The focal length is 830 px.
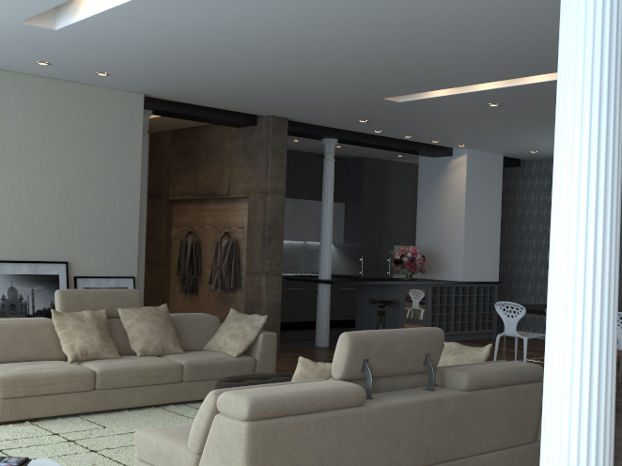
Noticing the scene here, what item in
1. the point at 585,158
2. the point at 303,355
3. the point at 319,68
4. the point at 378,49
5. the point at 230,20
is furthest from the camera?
the point at 303,355

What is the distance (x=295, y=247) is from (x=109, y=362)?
26.3ft

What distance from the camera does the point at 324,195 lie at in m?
11.6

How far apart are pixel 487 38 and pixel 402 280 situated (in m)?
6.51

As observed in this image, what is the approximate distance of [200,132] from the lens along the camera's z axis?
11.5 meters

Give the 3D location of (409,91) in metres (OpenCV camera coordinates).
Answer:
(1.00, -1.43, 8.46)

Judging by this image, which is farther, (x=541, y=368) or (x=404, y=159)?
(x=404, y=159)

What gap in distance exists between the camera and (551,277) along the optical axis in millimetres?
2114

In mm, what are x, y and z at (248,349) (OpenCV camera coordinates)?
(-570, 1069, 7599)

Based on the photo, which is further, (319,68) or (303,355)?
(303,355)

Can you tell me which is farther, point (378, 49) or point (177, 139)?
point (177, 139)

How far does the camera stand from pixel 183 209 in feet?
39.3

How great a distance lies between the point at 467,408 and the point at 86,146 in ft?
18.0

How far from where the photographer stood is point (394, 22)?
590cm

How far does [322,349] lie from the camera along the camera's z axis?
1122 centimetres

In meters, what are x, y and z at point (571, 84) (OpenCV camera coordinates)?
(0.65, -0.37, 2.07)

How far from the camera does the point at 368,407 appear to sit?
4230mm

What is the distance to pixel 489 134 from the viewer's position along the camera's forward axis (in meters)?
11.3

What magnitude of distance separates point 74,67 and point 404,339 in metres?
4.79

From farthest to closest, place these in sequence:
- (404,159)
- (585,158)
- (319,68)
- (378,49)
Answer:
(404,159) > (319,68) > (378,49) > (585,158)

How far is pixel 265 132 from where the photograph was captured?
1042 cm

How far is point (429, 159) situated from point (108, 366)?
8055mm

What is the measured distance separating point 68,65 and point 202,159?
376 cm
